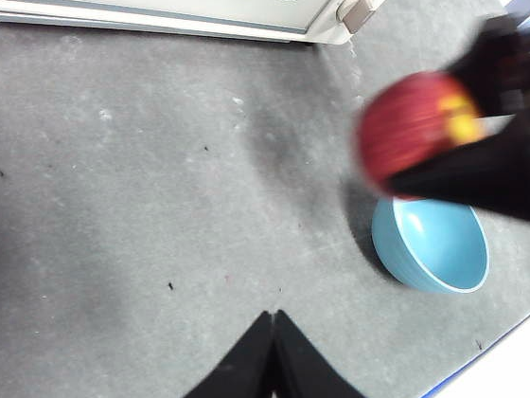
Input: how much do we shift the wrist sideways to center the fingers on the bowl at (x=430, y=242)
Output: 16.2 cm to the right
Input: How much does the wrist need to advance for the fingertips to be even with the bowl?
Output: 30.8 cm
